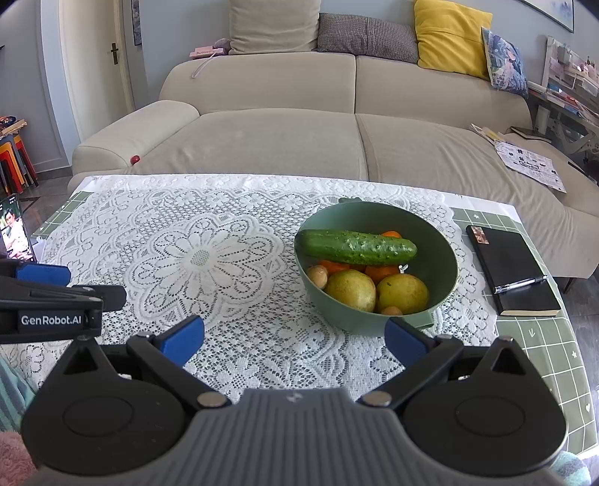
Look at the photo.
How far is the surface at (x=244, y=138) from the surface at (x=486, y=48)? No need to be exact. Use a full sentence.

The real-world distance between the surface at (x=244, y=138) and the surface at (x=486, y=48) is approximately 126 cm.

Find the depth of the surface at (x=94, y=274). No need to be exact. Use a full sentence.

Along the camera's viewing axis, the surface at (x=94, y=274) is 39 cm out.

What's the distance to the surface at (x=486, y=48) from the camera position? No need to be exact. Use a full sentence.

The depth of the surface at (x=486, y=48) is 84 cm.

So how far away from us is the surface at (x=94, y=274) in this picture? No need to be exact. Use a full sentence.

The scene depth at the surface at (x=94, y=274) is 39 cm.

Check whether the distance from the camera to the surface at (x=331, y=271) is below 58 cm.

Yes

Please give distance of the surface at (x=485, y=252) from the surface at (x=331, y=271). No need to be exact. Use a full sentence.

The distance separating the surface at (x=485, y=252) and the surface at (x=331, y=271) is roughly 30 cm.

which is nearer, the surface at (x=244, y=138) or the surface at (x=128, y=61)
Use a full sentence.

Between the surface at (x=244, y=138) and the surface at (x=128, y=61), the one that comes first in depth is the surface at (x=244, y=138).

